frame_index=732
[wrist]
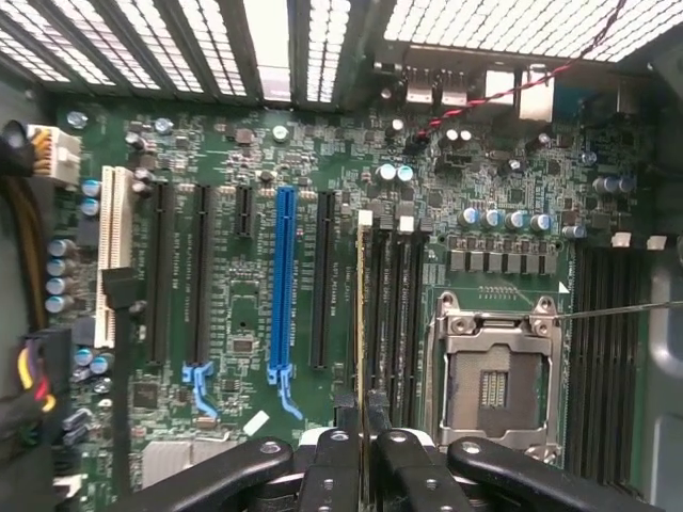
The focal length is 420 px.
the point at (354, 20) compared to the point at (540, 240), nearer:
point at (354, 20)
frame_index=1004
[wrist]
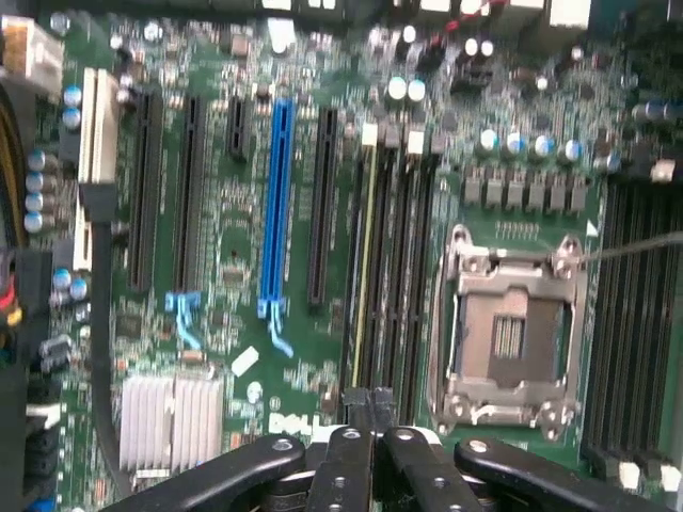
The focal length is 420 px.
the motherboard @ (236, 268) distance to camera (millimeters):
200
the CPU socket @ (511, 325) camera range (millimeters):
204
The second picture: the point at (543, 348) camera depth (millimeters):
206
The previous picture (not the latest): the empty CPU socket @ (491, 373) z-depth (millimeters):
227
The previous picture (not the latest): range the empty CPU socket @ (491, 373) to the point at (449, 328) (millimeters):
36
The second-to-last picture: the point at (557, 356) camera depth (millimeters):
231
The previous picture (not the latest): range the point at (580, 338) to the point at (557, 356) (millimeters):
16
